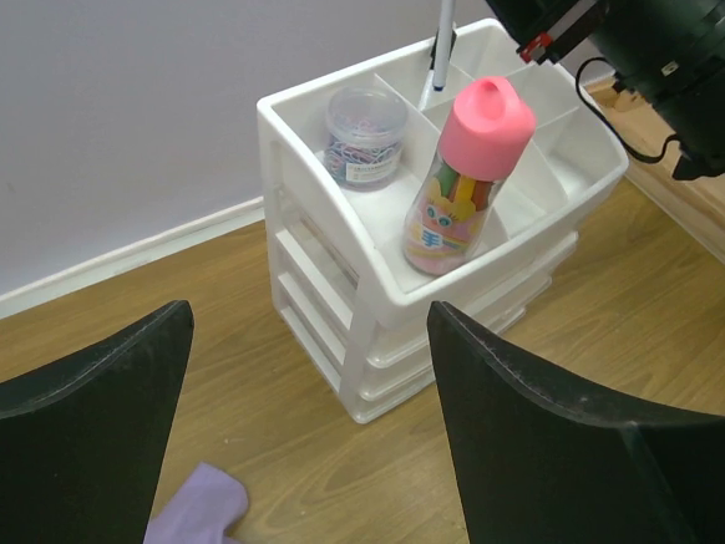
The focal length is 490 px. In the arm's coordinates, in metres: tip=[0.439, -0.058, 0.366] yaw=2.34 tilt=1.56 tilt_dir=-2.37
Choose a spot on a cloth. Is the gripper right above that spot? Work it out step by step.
Cloth: pixel (211, 501)
Going straight down, the gripper lands at: (310, 525)
Error right in the picture: about -0.083 m
Error up in the picture: about 0.014 m
Picture right, in the arm's axes = (cos(yaw), sin(yaw)) = (cos(2.34), sin(2.34)) = (-0.696, 0.718)
Picture up, in the arm's axes = (-sin(yaw), cos(yaw)) = (-0.718, -0.696)
Move = error right * picture right + error up * picture up = -0.083 * (-0.696, 0.718) + 0.014 * (-0.718, -0.696) = (0.048, -0.069) m
Target = tip + move = (0.439, -0.058) + (0.048, -0.069) = (0.487, -0.127) m
Distance to move = sqrt(0.048^2 + (-0.069)^2) = 0.084 m
Lined up (within 0.02 m)? 0.084 >= 0.02, so no
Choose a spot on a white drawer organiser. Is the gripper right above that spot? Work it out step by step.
White drawer organiser: pixel (344, 300)
Going straight down, the gripper lands at: (310, 525)
Error right in the picture: about 0.023 m
Error up in the picture: about 0.129 m
Picture right, in the arm's axes = (cos(yaw), sin(yaw)) = (cos(2.34), sin(2.34)) = (-0.696, 0.718)
Picture up, in the arm's axes = (-sin(yaw), cos(yaw)) = (-0.718, -0.696)
Move = error right * picture right + error up * picture up = 0.023 * (-0.696, 0.718) + 0.129 * (-0.718, -0.696) = (-0.109, -0.073) m
Target = tip + move = (0.439, -0.058) + (-0.109, -0.073) = (0.330, -0.131) m
Distance to move = sqrt((-0.109)^2 + (-0.073)^2) = 0.131 m
Lined up (within 0.02 m)? 0.131 >= 0.02, so no
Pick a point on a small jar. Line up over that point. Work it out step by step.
Small jar: pixel (366, 117)
Going straight down, the gripper lands at: (310, 525)
Error right in the picture: about 0.035 m
Error up in the picture: about 0.213 m
Picture right, in the arm's axes = (cos(yaw), sin(yaw)) = (cos(2.34), sin(2.34)) = (-0.696, 0.718)
Picture up, in the arm's axes = (-sin(yaw), cos(yaw)) = (-0.718, -0.696)
Move = error right * picture right + error up * picture up = 0.035 * (-0.696, 0.718) + 0.213 * (-0.718, -0.696) = (-0.177, -0.123) m
Target = tip + move = (0.439, -0.058) + (-0.177, -0.123) = (0.262, -0.181) m
Distance to move = sqrt((-0.177)^2 + (-0.123)^2) = 0.216 m
Lined up already (within 0.02 m)? 0.216 >= 0.02, so no
